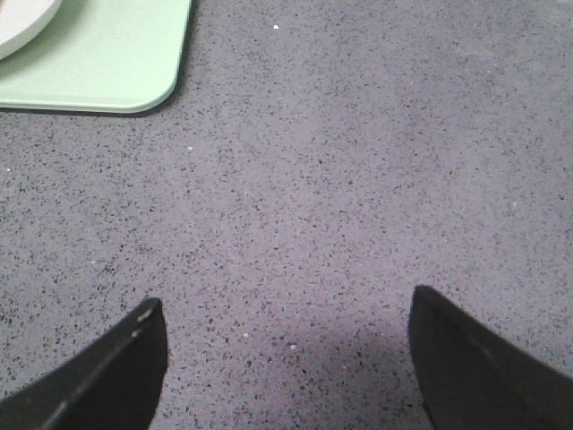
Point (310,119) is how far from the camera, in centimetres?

Point (310,119) sits about 33.0 centimetres away.

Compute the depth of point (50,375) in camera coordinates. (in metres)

0.079 metres, roughly.

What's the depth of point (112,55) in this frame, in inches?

The camera is 13.8 inches from point (112,55).

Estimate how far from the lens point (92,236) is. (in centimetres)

27.8 centimetres, roughly.

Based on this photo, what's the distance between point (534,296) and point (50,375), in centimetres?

About 27.3 centimetres apart.

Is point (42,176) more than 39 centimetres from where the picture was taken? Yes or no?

no

